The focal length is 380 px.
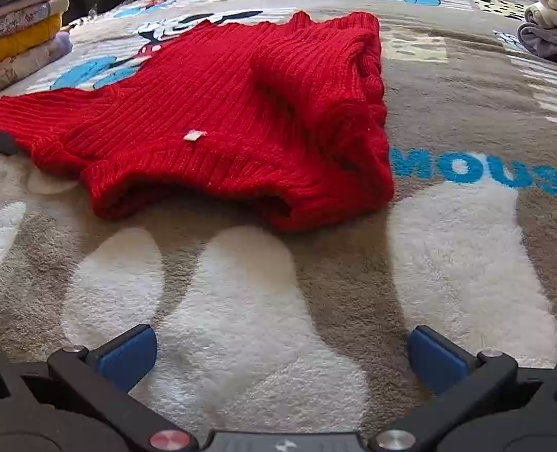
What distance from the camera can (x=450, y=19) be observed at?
506 millimetres

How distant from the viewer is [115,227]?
20.1cm

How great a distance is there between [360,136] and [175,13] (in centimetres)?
67.7

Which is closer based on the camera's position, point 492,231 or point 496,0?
point 492,231

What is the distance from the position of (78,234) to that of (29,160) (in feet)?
0.419

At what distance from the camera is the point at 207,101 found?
272 mm

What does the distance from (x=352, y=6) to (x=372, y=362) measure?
58.1cm

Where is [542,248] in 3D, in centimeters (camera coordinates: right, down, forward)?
(13.1, 1.0, 15.8)

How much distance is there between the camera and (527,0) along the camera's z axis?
0.816 metres

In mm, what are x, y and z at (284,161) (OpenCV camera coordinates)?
(3, -34, 202)

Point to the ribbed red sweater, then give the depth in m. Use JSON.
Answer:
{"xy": [226, 116], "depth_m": 0.254}

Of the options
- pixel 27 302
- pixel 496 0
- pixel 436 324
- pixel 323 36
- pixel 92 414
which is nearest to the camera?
pixel 92 414

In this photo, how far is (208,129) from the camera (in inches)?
9.42

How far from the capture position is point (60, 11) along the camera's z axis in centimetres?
49.0

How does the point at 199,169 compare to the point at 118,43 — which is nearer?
the point at 199,169

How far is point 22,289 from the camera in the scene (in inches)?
6.86

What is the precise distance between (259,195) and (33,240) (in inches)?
5.61

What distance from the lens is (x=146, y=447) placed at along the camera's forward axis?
0.174ft
